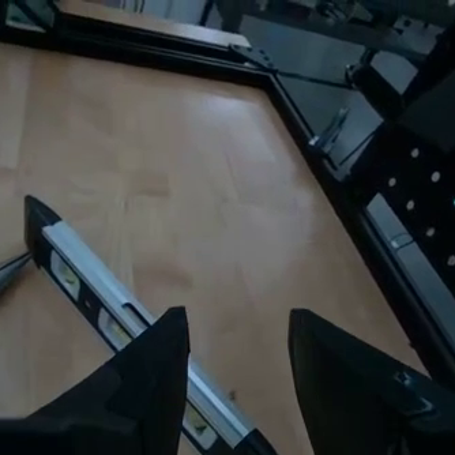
the level bar seen at (123, 320) L-R distance from jaws: left 50 millimeters
the level bar seen at (123, 320) ahead of fingertips along the approach axis: 118 millimeters
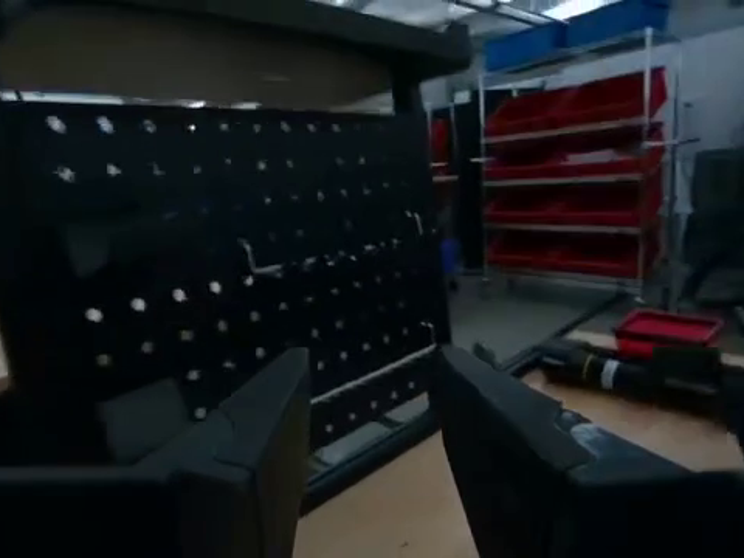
the black perforated peg board seen at (222, 265) L-R distance from jaws: left 103 millimeters
the black perforated peg board seen at (222, 265) ahead of fingertips along the approach axis: 295 millimeters
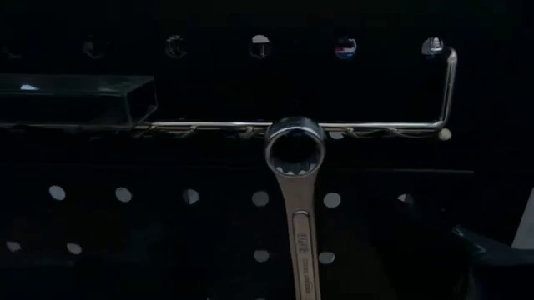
the pale hook rail seen at (366, 125) L-R distance from jaws: right 24 millimeters
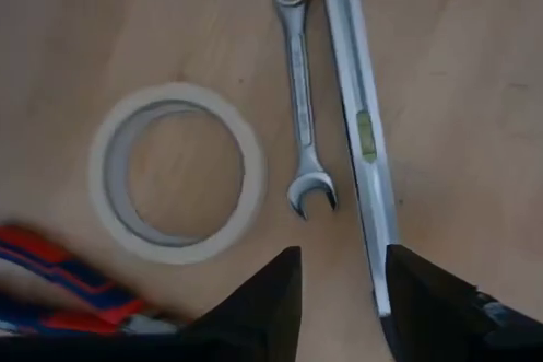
the silver wrench seen at (305, 121) L-R distance from jaws: left 13 millimeters
